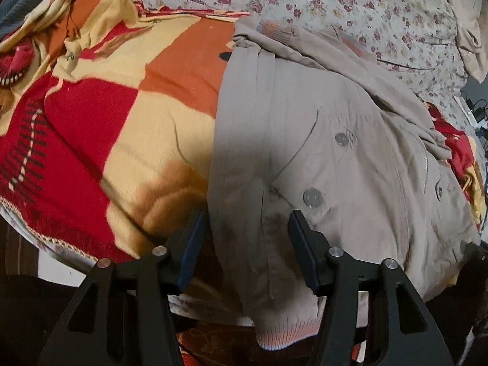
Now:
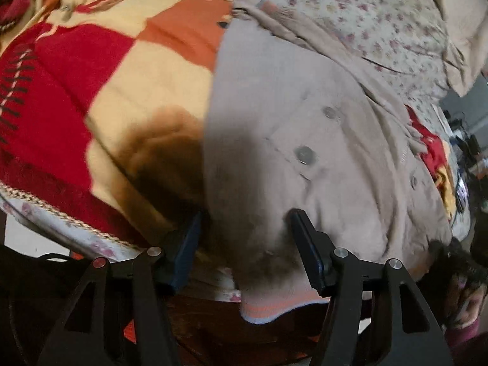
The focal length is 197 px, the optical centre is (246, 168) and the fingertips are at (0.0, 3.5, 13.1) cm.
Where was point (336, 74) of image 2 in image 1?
[347, 92]
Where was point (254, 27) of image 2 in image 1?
[257, 54]
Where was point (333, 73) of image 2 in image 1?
[344, 91]
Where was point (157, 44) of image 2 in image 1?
[158, 93]
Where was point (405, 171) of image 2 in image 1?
[427, 187]
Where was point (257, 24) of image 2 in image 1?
[259, 50]
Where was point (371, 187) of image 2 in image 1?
[388, 217]
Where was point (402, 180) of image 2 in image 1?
[422, 203]
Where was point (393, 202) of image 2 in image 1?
[410, 232]
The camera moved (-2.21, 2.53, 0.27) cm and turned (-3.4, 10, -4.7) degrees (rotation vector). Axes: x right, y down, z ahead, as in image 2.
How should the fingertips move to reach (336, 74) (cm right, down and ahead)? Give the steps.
Same point in image 1: (347, 92)
Lens distortion: noticeable, but triangulation still works here
Corrected for the turn = (347, 92) rotated by (3.4, -10, 4.7) degrees = (314, 91)
Shift in x = 314 - 336 = -22 px
Pixels from centre = 314 - 246 = 68 px
Depth = (focal length · move right - pixels from centre · move ahead) / shift = (197 · (-2.21) - 68 · 0.27) / (-22) = (-435.37 - 18.36) / (-22) = -453.73 / (-22) = 20.6 cm
Right of the camera ≈ 11.2 cm
Down from the camera ≈ -11.7 cm
Offset = (right, down, depth) - fingertips = (11.2, -11.7, 20.6) - (0.0, 3.5, 13.1) = (11.2, -15.2, 7.5) cm
Is that point where the fingertips would close? no
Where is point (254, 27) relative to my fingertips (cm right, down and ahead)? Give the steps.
Same point in image 1: (257, 54)
Lens distortion: noticeable, but triangulation still works here
Corrected for the turn = (257, 54) rotated by (3.4, -10, 4.7) degrees = (232, 38)
Shift in x = 232 - 254 = -22 px
Pixels from centre = 232 - 246 = -14 px
Depth = (focal length · move right - pixels from centre · move ahead) / shift = (197 · (-2.21) - (-14) · 0.27) / (-22) = (-435.37 - (-3.78)) / (-22) = -431.59 / (-22) = 19.6 cm
Right of the camera ≈ 1.0 cm
Down from the camera ≈ -17.3 cm
Offset = (right, down, depth) - fingertips = (1.0, -17.3, 19.6) - (0.0, 3.5, 13.1) = (1.0, -20.8, 6.5) cm
Is that point where the fingertips would close? no
